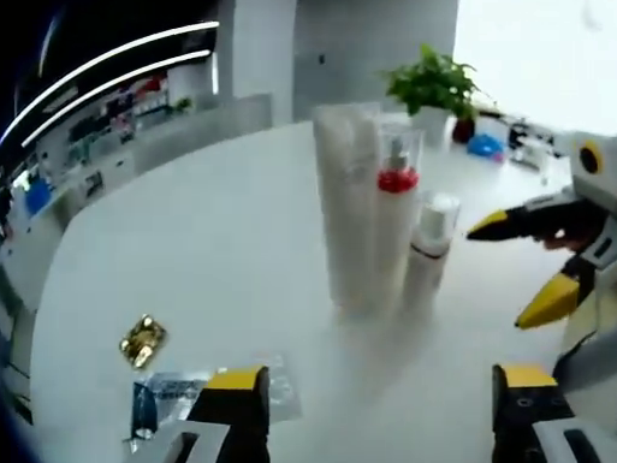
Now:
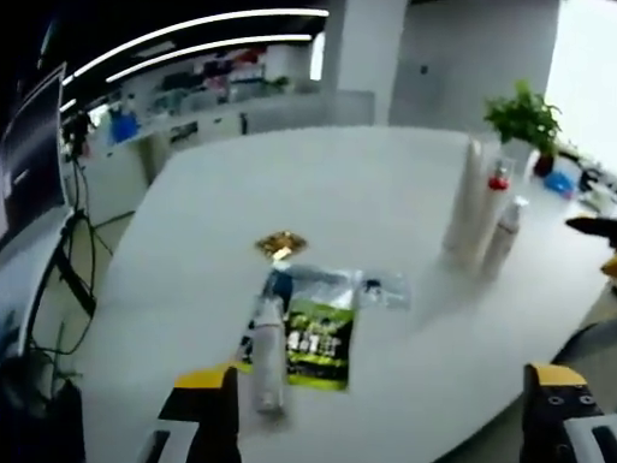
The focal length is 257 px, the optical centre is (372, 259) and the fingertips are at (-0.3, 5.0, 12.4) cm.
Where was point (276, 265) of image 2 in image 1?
[137, 377]
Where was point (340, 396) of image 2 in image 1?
out of view
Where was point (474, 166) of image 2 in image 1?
[339, 162]
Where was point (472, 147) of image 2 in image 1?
[326, 133]
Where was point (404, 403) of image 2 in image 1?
out of view
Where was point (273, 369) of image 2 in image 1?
out of view
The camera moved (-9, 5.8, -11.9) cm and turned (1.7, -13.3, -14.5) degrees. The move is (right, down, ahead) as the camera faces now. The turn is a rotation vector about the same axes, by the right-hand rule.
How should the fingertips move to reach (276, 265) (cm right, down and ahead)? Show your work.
In image 1: (137, 377)
Lens distortion: too large to triangulate
Depth ≈ 32.3 cm
Right of the camera ≈ -12.8 cm
Down from the camera ≈ 0.7 cm
From the fingertips = (right, down, depth) − fingertips = (-12.8, 0.7, 32.3) − (-0.3, 5.0, 12.4) = (-12.5, -4.3, 19.9) cm
Would closing now pinch that exact spot? no
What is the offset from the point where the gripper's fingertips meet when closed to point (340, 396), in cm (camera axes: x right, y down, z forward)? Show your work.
In image 1: out of view, so can't triangulate
Depth ≈ 20.5 cm
Right of the camera ≈ -2.8 cm
Down from the camera ≈ 12.2 cm
From the fingertips = (right, down, depth) − fingertips = (-2.8, 12.2, 20.5) − (-0.3, 5.0, 12.4) = (-2.5, 7.2, 8.1) cm
Would closing now pinch that exact spot? no
